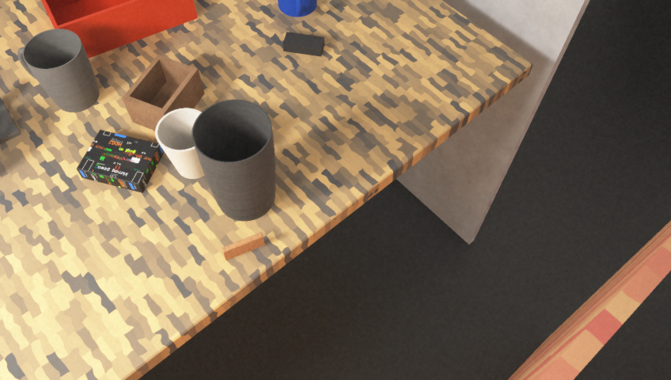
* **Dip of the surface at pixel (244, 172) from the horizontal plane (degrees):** 89°
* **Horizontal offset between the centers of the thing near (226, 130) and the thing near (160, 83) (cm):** 20.2 cm
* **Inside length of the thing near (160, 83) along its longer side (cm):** 7.8 cm
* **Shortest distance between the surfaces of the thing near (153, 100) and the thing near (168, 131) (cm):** 2.8 cm
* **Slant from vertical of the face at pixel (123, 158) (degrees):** 90°
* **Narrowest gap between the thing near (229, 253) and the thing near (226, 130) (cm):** 3.2 cm
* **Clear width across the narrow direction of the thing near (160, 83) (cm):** 5.4 cm
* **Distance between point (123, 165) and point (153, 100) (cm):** 13.2 cm
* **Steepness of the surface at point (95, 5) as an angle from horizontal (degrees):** 0°
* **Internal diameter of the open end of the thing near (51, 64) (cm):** 7.5 cm
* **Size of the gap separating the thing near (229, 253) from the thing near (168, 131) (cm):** 12.5 cm
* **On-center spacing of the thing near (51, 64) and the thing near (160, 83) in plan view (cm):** 14.5 cm
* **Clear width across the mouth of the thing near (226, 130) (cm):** 9.0 cm
